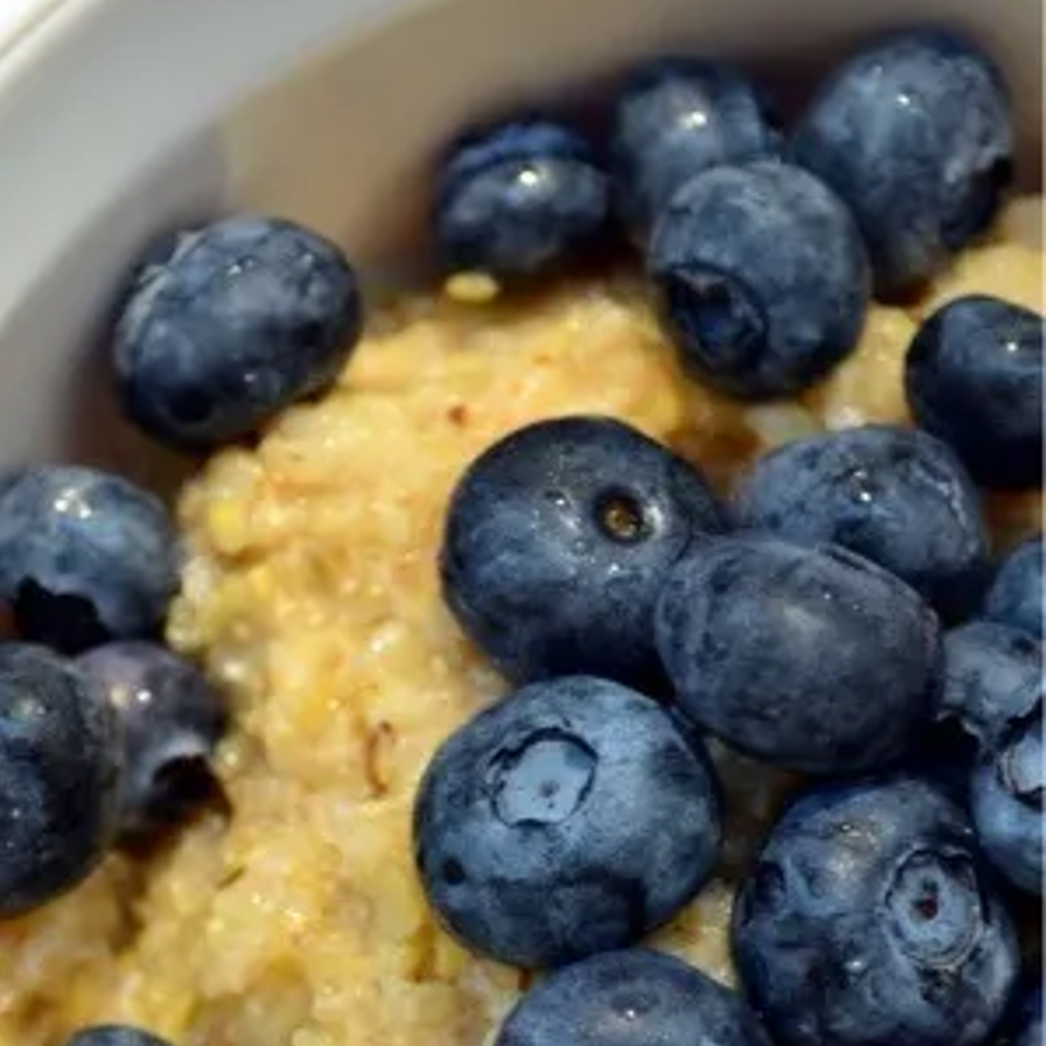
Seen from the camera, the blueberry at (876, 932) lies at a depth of 192 millimetres.
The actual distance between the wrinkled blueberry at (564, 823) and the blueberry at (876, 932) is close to 16 millimetres.
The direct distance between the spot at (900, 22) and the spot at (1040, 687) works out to 43 millimetres.
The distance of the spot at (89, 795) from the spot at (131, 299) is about 28 millimetres.
